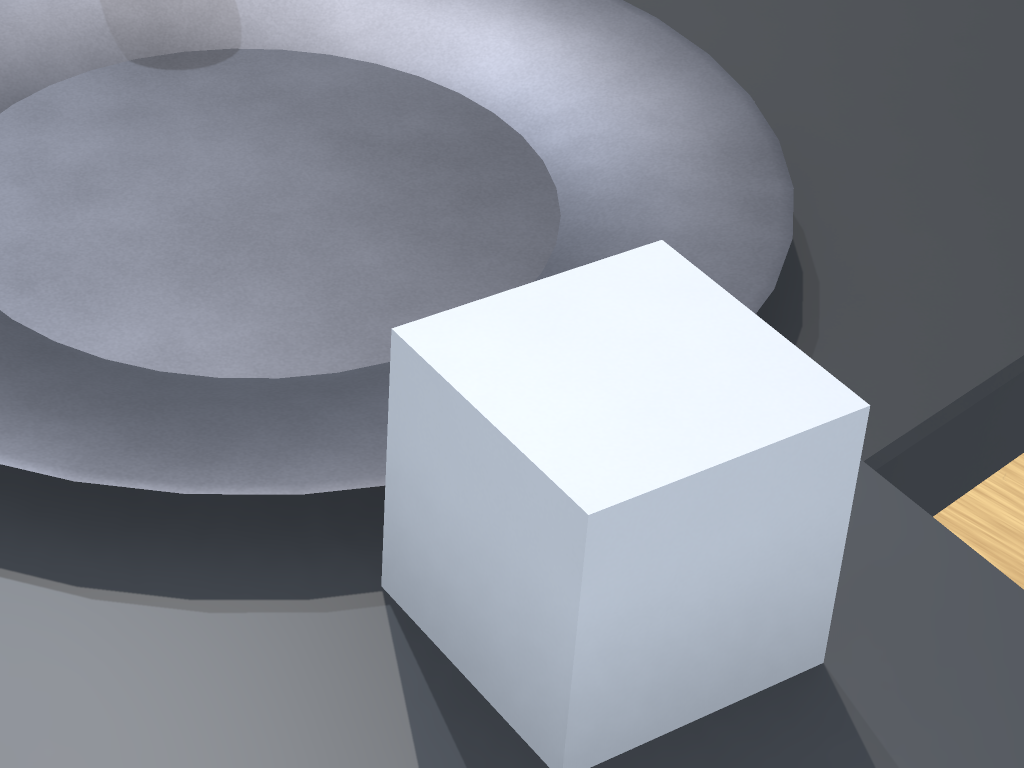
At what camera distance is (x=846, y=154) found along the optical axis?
0.581m

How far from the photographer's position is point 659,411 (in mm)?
399

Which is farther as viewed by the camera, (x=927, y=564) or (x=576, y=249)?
(x=576, y=249)

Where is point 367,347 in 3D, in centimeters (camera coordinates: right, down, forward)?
(-2.9, -0.7, 49.9)

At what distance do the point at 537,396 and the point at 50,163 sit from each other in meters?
0.189

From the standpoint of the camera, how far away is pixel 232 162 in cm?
55.4

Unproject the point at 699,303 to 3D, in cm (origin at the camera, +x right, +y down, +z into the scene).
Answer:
(3.2, -1.4, 42.5)

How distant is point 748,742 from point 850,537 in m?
0.061

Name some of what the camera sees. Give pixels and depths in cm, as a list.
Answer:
- cube (616, 500): 38.0 cm

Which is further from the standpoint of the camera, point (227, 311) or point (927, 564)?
point (227, 311)

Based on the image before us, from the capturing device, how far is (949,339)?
1.712ft

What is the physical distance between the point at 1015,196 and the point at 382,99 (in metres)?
0.149

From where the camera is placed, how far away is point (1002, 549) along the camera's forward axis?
56.46 inches

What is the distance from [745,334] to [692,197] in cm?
12.5

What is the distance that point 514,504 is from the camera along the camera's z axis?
1.297 ft

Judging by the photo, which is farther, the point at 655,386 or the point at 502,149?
the point at 502,149

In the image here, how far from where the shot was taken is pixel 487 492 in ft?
1.318

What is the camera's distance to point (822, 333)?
52.1cm
